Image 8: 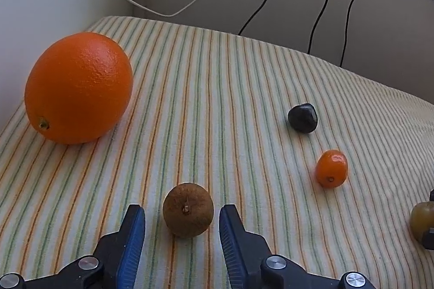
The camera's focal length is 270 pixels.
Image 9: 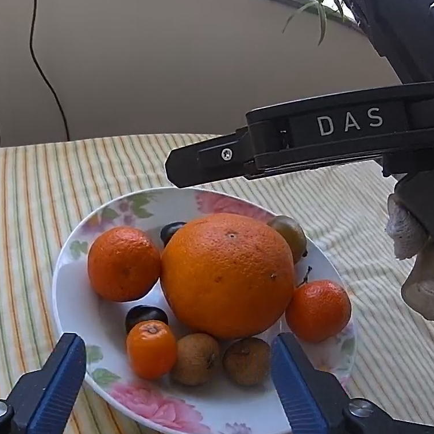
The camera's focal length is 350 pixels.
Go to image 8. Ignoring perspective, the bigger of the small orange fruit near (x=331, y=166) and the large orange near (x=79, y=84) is the large orange.
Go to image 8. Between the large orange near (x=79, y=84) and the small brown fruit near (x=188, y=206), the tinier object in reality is the small brown fruit.
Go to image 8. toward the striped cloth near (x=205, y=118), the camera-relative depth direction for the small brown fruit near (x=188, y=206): farther
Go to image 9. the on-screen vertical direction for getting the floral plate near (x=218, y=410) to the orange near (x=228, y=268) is up
